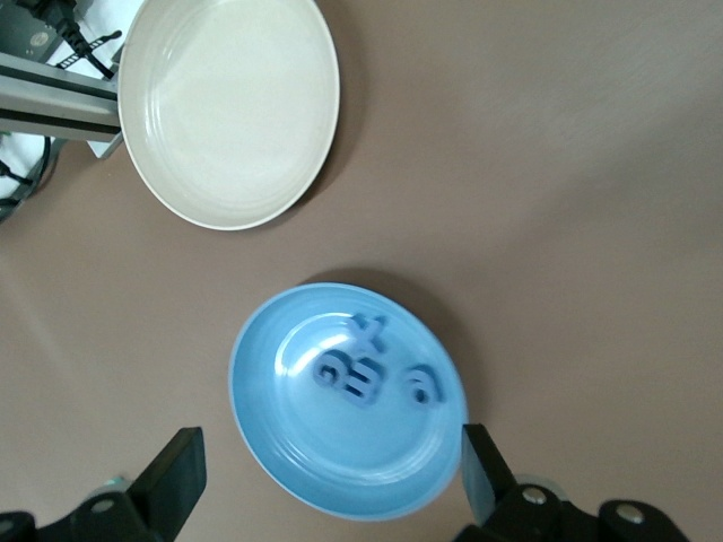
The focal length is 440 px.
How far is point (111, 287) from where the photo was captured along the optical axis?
1.357 ft

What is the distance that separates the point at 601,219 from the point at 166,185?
0.319 metres

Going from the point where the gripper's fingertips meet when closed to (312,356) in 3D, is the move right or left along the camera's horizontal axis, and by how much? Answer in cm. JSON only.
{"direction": "left", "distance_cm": 2.9}

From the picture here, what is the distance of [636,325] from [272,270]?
10.10 inches

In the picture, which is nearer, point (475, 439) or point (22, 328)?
point (475, 439)

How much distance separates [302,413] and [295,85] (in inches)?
9.90

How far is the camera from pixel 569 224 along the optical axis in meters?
0.270

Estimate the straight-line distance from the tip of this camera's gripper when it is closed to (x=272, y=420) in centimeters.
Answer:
21.0

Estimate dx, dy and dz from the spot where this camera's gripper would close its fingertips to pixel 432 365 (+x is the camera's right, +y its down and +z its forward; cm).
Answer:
(5.8, 0.5, 14.0)

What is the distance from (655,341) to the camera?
26.5cm

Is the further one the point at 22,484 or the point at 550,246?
the point at 22,484

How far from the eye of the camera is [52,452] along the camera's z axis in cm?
49.5

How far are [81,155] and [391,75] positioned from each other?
0.971ft

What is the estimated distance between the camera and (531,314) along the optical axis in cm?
28.7

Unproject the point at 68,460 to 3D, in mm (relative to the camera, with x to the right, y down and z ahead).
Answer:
(-333, 211, 488)

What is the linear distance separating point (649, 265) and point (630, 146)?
0.071 meters

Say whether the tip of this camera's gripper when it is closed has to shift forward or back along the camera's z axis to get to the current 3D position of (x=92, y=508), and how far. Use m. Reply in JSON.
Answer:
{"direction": "back", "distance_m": 0.063}

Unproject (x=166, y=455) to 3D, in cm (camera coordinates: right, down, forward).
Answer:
(-5.7, 5.3, 12.6)

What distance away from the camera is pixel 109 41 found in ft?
1.176

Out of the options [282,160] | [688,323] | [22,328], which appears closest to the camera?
[688,323]

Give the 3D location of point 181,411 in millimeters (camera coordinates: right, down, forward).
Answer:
(-173, 132, 412)

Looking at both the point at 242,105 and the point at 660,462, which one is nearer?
the point at 660,462

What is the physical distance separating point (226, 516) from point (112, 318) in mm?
221

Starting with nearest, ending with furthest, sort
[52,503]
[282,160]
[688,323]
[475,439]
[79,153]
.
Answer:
[475,439]
[688,323]
[282,160]
[79,153]
[52,503]

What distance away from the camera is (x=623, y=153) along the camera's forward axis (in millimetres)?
253

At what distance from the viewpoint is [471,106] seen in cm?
27.6

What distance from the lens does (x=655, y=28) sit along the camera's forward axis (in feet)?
0.777
